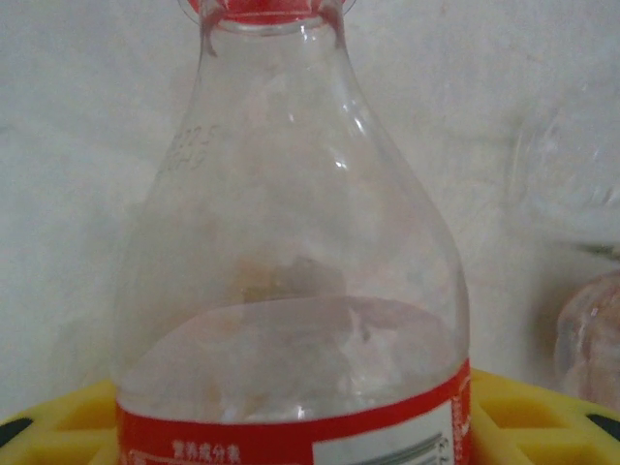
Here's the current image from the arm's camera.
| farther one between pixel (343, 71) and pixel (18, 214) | Pixel (343, 71). |
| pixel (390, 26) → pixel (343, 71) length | 2.5 centimetres. |
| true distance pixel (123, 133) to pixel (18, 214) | 3.1 centimetres. |
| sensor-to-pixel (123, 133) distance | 9.6 centimetres. |
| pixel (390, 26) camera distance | 12.5 centimetres. |
